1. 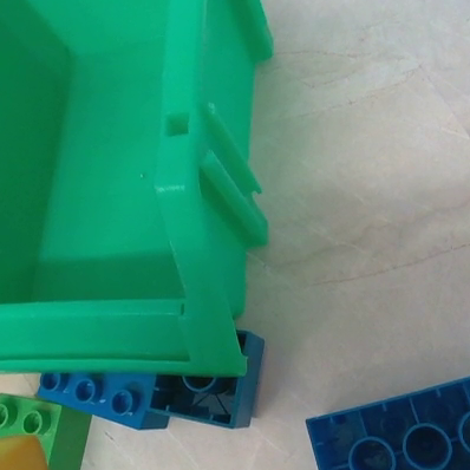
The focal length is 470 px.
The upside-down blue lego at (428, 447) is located 6.1 cm from the end effector's fingertips.
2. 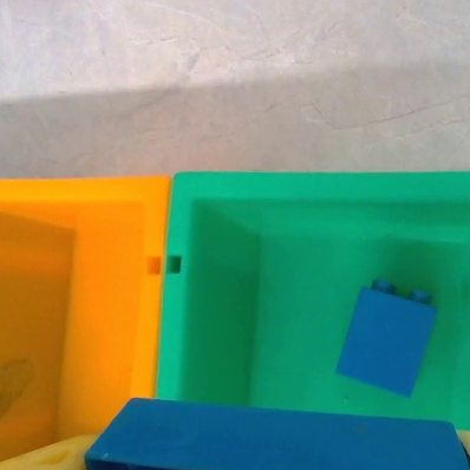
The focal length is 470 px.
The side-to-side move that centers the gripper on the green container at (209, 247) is 2.5 cm left.
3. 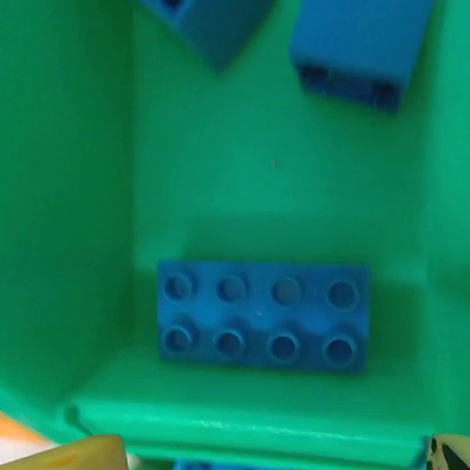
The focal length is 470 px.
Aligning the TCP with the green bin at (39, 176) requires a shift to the left.
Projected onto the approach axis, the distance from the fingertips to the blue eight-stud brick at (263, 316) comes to 5.0 cm.
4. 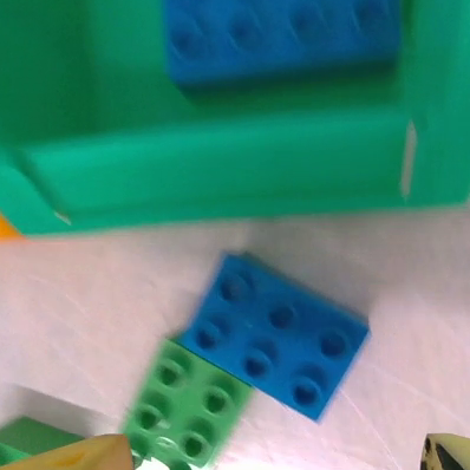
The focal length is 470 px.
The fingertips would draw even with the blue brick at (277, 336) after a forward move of 4.8 cm.
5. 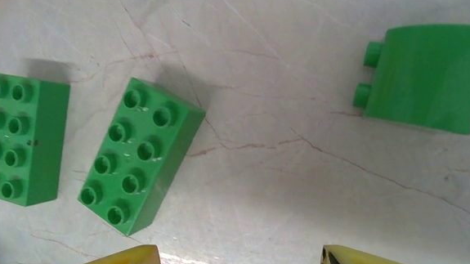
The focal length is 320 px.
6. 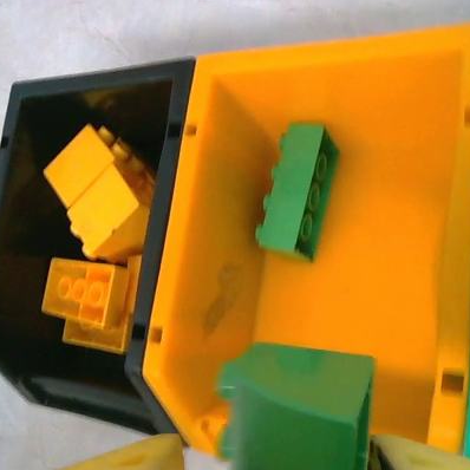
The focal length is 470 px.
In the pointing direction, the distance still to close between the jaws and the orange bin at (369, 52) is 12.5 cm.
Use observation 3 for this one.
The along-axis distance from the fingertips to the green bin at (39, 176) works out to 4.6 cm.
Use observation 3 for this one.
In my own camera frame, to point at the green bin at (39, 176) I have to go up.
